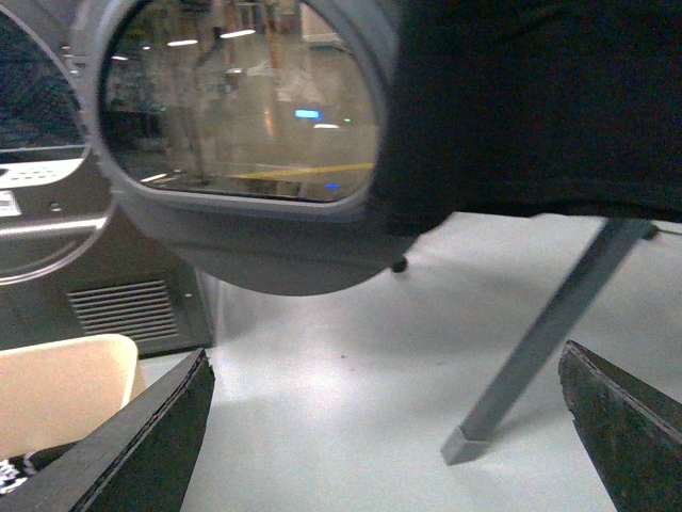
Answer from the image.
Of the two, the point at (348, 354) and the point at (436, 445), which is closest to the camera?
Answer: The point at (436, 445).
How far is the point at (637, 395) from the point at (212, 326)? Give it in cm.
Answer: 89.3 centimeters.
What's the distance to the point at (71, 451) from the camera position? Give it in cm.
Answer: 6.6 centimeters.
